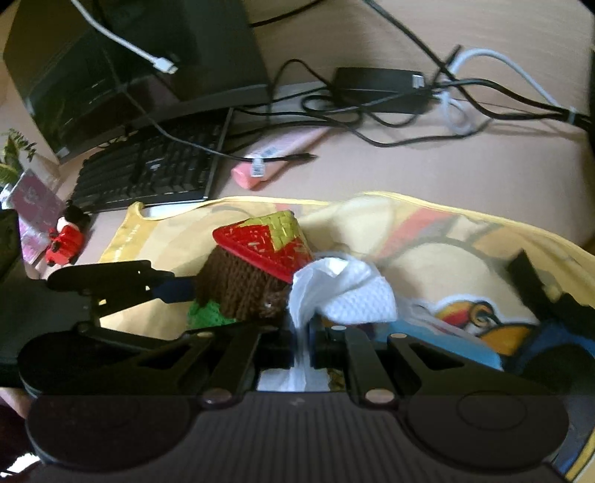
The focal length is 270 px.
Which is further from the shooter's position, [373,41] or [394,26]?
[373,41]

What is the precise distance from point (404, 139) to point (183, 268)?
0.257m

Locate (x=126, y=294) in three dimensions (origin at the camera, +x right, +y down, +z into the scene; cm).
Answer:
(-12.0, 3.1, 16.7)

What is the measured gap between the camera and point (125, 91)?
251 mm

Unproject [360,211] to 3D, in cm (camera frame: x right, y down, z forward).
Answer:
(5.0, -3.0, 21.5)

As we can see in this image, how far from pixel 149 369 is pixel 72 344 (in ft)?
0.259

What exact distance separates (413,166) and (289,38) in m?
0.233

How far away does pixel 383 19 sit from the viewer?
8.85 inches

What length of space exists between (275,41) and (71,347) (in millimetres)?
385

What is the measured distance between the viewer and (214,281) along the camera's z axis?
0.163 m

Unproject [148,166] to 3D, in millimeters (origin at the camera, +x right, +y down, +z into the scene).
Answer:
(-205, -115, 332)

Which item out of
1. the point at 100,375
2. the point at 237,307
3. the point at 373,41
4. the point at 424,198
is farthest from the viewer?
the point at 373,41

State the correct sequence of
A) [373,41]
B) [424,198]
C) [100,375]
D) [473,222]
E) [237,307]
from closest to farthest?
[100,375]
[237,307]
[473,222]
[424,198]
[373,41]

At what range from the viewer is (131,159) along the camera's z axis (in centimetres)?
35.5

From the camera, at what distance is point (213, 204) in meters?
0.288

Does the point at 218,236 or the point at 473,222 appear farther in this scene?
the point at 473,222

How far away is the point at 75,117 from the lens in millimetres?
330

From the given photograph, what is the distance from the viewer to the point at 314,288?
0.127m

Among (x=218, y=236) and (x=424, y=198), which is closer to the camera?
(x=218, y=236)

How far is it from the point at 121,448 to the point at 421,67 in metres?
0.389

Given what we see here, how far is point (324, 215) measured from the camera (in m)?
0.221

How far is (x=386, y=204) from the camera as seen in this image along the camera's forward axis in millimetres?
214

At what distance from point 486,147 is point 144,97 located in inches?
14.95
